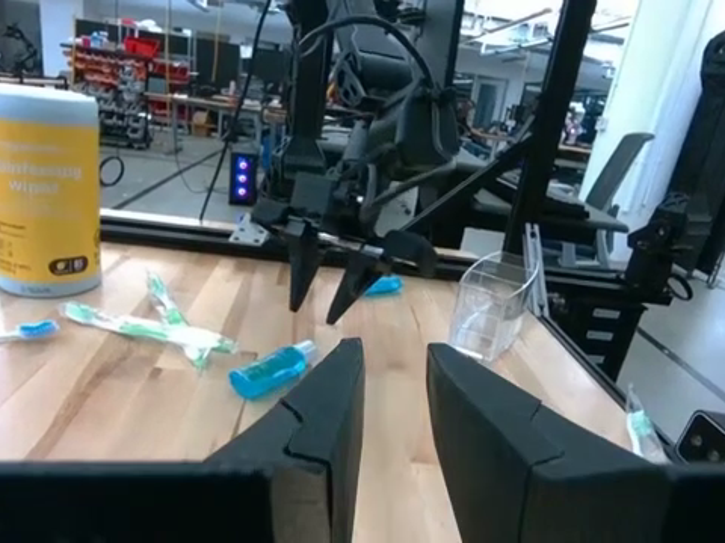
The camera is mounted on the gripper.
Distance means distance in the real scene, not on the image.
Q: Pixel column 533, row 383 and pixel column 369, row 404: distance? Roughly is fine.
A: 16 centimeters
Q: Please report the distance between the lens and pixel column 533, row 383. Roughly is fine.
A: 45 centimeters
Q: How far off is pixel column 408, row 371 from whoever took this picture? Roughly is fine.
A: 45 centimeters
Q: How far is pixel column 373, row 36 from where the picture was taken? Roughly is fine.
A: 43 centimeters
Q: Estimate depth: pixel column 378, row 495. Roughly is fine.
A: 31 centimeters
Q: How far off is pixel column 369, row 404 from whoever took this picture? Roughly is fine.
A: 40 centimeters
